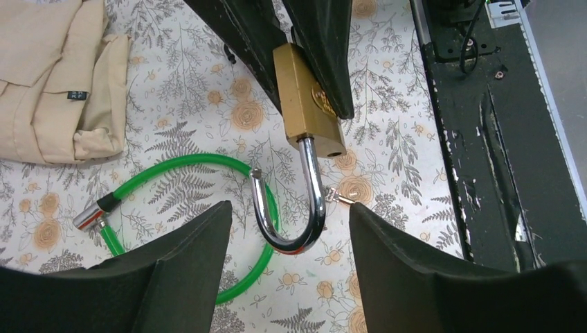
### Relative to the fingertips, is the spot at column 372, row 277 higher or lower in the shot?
lower

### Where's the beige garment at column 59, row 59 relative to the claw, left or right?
left

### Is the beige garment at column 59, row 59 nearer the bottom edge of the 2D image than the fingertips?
no

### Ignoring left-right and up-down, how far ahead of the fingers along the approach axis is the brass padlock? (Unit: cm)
approx. 0.7 cm

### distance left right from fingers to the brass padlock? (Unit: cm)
right: 0.8 cm

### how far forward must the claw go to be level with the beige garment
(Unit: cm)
approx. 29.7 cm

